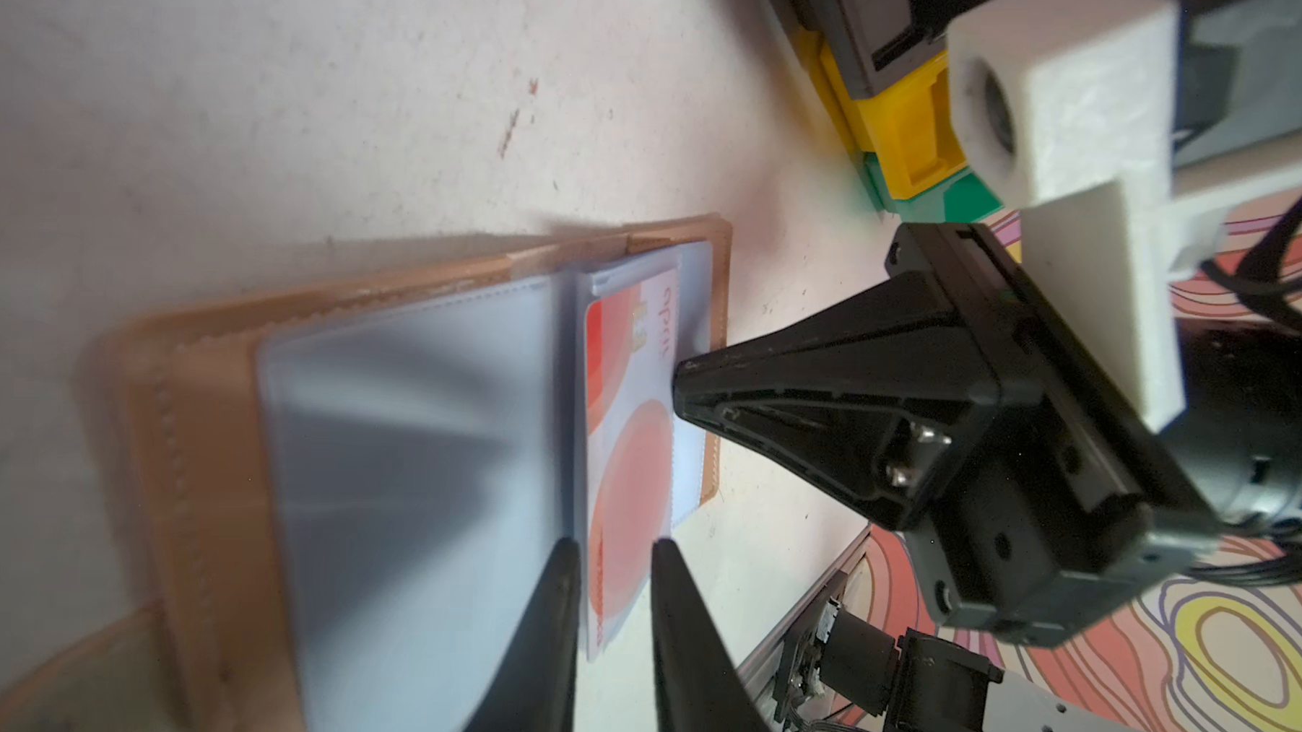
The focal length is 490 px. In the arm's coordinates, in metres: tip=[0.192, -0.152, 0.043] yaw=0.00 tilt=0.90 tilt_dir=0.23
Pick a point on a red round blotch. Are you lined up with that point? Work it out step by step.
Red round blotch: pixel (627, 468)
Going straight down, the gripper lands at: (509, 505)
Offset right in the image ≈ 0.033 m
Offset up in the image ≈ -0.004 m
Image right, in the arm's axes = (cos(yaw), sin(yaw)) = (cos(0.00), sin(0.00)) = (1.000, 0.000)
Image up, in the arm's axes = (-sin(yaw), cos(yaw)) = (0.000, 1.000)
Move = offset right × image right + offset up × image up = 0.033 × (1.000, 0.000) + (-0.004) × (0.000, 1.000) = (0.033, -0.004) m
New position = tip + move = (0.192, -0.152) + (0.033, -0.004) = (0.225, -0.156) m
Distance to move = √(0.033² + (-0.004)²) = 0.033 m
Lined up (within 0.02 m)? 0.033 ≥ 0.02, so no
